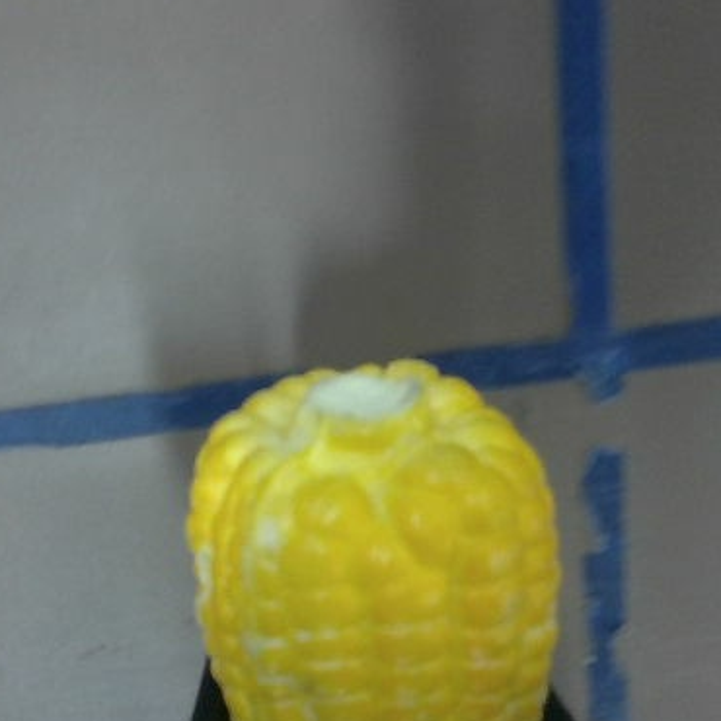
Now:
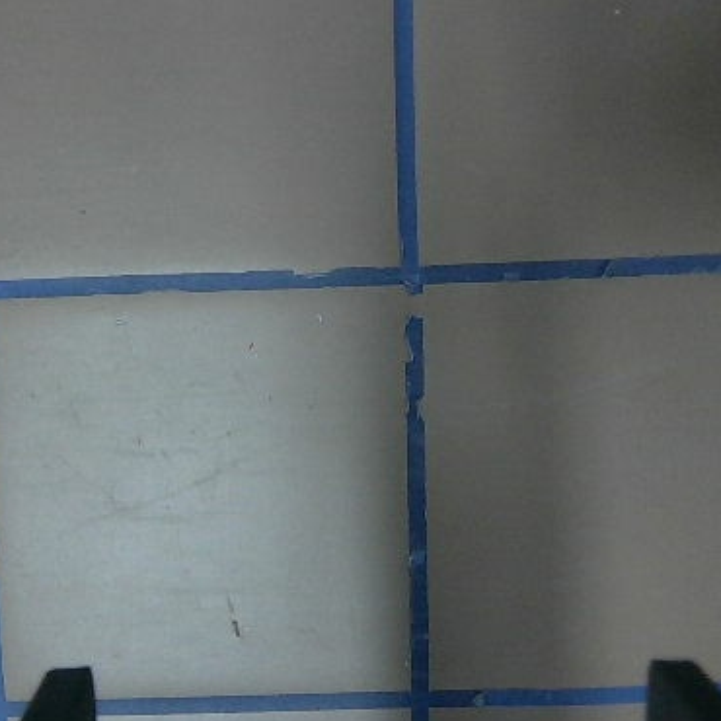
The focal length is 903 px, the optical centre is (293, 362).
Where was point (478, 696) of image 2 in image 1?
out of view
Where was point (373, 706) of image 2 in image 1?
out of view
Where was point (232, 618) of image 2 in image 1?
out of view
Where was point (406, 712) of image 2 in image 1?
out of view
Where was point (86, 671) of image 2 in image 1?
on the gripper
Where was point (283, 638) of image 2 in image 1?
out of view
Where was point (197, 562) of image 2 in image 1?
out of view
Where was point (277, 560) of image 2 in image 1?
out of view
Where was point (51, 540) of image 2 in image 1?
out of view
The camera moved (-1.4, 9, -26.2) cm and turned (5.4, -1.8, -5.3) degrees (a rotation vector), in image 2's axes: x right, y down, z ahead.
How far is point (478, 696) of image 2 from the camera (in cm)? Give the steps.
In image 1: out of view, so can't triangulate
Estimated depth ≈ 50.9 cm
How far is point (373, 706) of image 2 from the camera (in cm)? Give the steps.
In image 1: out of view, so can't triangulate
Estimated depth ≈ 51.1 cm
